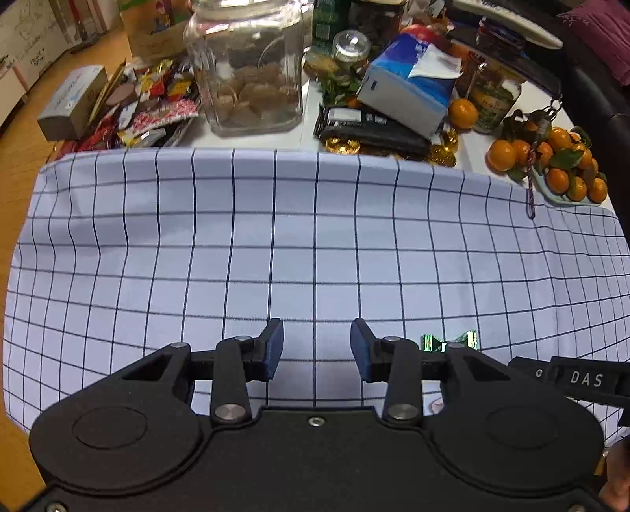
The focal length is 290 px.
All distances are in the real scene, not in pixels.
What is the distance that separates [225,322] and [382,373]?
18.6cm

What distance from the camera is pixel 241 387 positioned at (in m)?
0.069

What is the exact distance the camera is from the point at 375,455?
4.8 centimetres

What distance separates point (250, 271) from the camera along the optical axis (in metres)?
0.268

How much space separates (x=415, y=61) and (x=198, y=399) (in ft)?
1.348

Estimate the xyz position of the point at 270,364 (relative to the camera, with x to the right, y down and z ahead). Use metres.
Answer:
(-0.017, 0.038, 0.099)

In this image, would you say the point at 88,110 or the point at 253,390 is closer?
the point at 253,390

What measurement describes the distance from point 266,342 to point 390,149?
0.280 metres

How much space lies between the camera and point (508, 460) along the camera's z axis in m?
0.038

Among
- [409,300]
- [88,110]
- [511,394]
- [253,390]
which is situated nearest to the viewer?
[511,394]

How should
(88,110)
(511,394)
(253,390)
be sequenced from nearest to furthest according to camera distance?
(511,394), (253,390), (88,110)

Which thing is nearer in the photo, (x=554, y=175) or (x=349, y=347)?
(x=349, y=347)

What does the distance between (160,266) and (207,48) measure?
8.73 inches

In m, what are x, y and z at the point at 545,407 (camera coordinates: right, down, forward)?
(0.057, 0.038, 0.050)

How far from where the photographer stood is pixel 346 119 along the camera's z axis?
312mm

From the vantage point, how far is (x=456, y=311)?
260mm

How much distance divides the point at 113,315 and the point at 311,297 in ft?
0.666

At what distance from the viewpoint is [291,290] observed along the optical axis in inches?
10.33

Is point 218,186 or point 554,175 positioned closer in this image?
point 218,186

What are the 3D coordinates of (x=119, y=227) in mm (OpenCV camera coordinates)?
(-210, -31, 258)

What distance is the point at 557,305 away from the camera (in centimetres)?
26.3

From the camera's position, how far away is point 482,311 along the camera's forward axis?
26.1 centimetres

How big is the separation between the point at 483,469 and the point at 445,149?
1.180ft
